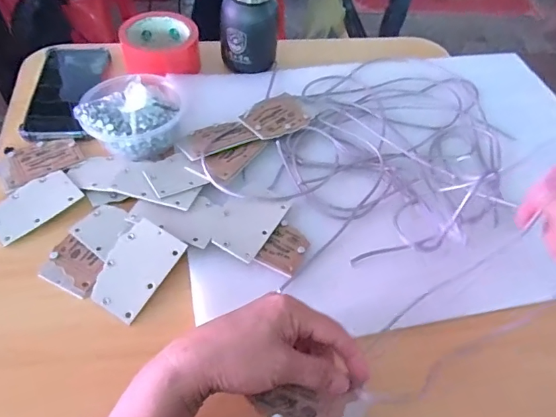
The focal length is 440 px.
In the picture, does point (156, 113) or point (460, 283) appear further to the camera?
point (156, 113)

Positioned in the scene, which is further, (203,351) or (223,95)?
(223,95)

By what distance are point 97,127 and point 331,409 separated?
34.2 centimetres

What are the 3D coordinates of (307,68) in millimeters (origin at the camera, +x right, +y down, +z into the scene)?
(39, -185, 587)

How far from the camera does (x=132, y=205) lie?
1.407 ft

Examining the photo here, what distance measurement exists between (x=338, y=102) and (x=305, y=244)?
0.212m

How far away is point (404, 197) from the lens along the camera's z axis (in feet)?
1.479

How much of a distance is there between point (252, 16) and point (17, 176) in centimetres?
32.4

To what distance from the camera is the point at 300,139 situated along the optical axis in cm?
49.6

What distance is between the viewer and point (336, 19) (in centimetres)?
110.0

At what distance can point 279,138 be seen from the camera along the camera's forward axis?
0.492 metres

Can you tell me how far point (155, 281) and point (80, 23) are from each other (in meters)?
1.007

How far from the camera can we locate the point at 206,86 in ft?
1.790

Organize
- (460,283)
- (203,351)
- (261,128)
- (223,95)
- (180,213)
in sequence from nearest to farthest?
(203,351) < (460,283) < (180,213) < (261,128) < (223,95)

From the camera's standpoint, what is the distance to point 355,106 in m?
0.539

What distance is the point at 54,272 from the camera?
39.0 centimetres

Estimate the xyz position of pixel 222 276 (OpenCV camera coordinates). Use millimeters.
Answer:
(-50, 61, 387)

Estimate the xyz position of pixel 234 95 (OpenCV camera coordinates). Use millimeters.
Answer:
(-54, -138, 541)

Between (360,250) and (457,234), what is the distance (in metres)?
0.088

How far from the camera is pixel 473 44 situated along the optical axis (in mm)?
2212

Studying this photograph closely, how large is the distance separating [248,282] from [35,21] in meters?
1.009

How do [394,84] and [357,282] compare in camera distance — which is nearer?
[357,282]

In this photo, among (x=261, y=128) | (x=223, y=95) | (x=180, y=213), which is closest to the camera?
(x=180, y=213)
